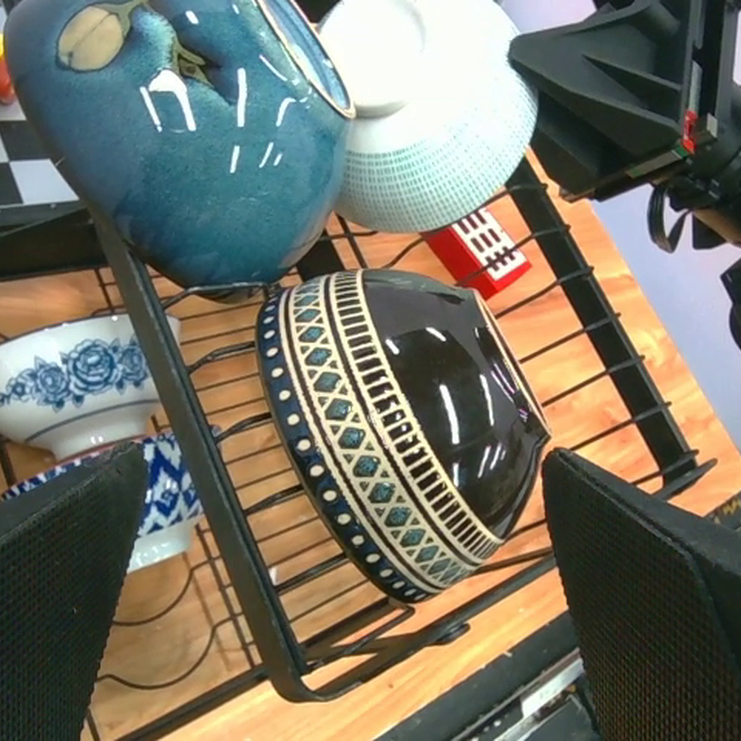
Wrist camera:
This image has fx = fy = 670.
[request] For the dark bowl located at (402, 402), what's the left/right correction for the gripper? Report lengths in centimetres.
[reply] 1.5 cm right
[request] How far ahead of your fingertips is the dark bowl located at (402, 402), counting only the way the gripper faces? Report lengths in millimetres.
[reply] ~26 mm
